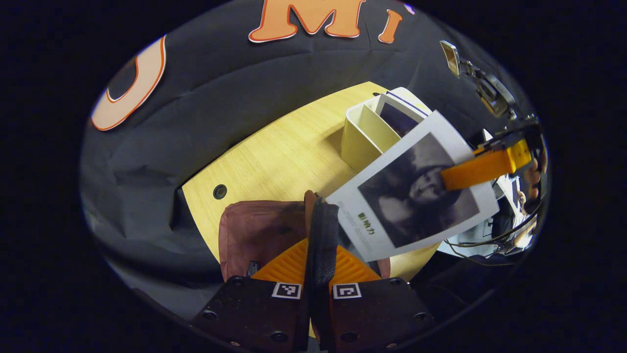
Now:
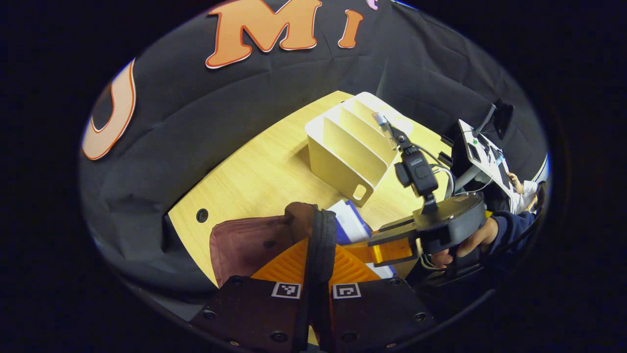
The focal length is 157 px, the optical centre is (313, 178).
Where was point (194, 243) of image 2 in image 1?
[207, 221]
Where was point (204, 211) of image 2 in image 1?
[223, 187]
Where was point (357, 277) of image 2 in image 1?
on the gripper
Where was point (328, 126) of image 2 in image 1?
[367, 114]
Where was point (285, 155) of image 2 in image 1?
[315, 137]
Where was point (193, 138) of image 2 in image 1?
[222, 110]
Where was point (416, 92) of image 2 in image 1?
[444, 94]
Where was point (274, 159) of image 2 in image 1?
[303, 141]
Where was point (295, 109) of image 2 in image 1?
[327, 93]
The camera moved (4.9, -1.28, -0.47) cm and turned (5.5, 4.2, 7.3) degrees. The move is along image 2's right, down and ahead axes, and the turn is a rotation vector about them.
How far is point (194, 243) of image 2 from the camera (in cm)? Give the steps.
In image 1: (207, 221)
Lens distortion: too large to triangulate
Estimated depth ≈ 37.3 cm
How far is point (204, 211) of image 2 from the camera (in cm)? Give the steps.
In image 1: (223, 187)
Lens distortion: too large to triangulate
Estimated depth ≈ 44.1 cm
